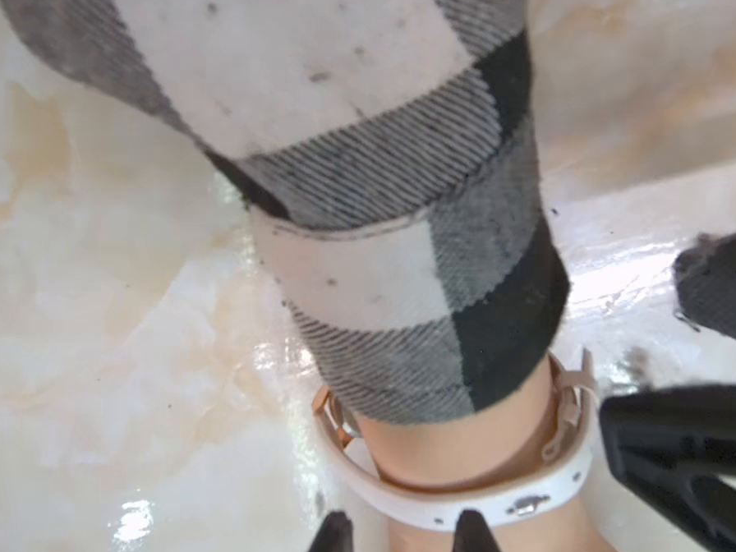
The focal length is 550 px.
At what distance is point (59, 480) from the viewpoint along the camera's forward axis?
0.558 feet

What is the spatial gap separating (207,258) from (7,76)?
0.058 metres

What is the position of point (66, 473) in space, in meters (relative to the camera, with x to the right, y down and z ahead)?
(-0.085, 0.052, 0.169)

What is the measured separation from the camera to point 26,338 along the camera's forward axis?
0.153 metres

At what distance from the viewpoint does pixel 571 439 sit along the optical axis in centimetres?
11.1

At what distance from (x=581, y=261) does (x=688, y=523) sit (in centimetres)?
6.5

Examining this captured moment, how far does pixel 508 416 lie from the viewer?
101mm

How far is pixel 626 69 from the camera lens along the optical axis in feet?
0.425

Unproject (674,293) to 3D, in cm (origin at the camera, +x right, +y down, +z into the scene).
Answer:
(8.8, 0.4, 15.2)

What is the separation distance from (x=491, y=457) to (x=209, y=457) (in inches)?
3.75

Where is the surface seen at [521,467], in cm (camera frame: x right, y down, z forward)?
(3.0, 3.5, 10.9)

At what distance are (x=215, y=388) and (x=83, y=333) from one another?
37 millimetres

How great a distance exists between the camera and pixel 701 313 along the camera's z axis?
0.471 feet

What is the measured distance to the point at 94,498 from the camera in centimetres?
17.3

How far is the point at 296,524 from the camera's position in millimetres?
179

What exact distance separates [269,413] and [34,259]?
0.071 m

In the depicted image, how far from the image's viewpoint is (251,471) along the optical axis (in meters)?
0.171

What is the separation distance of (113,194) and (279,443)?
0.079 m
